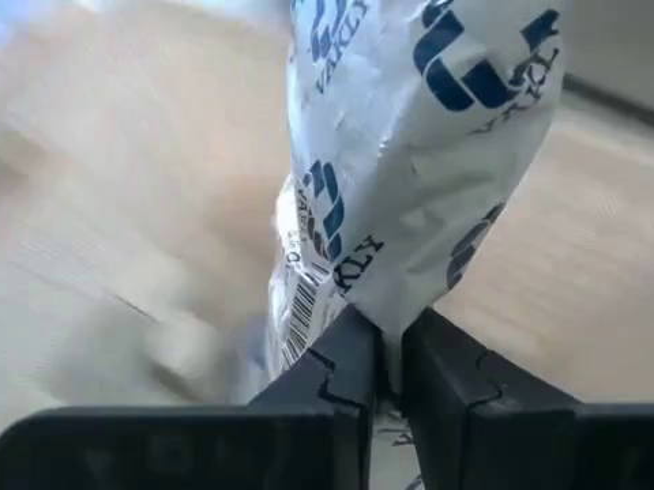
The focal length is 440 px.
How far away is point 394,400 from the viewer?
0.091 meters

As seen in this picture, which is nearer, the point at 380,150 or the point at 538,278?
the point at 380,150

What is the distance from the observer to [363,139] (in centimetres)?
8.0

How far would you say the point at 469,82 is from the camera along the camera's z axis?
0.222 ft

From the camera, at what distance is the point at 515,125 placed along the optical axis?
0.073 m

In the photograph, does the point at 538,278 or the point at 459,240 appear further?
the point at 538,278

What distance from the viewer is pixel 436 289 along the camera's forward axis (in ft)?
0.277

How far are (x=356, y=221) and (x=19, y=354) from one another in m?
0.295

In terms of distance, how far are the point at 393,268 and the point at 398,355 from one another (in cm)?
1.8

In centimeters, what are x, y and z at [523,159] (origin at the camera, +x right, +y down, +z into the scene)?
(3.5, -1.5, 7.7)

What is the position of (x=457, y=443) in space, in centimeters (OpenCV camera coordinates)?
(1.9, 2.9, 6.3)

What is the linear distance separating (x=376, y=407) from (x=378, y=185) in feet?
0.150

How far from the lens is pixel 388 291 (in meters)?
0.083

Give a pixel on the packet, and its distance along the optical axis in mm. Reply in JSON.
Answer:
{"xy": [412, 150], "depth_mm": 74}

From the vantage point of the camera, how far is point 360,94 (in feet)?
0.259

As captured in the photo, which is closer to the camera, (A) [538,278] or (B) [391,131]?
(B) [391,131]

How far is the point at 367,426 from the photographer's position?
0.068 m
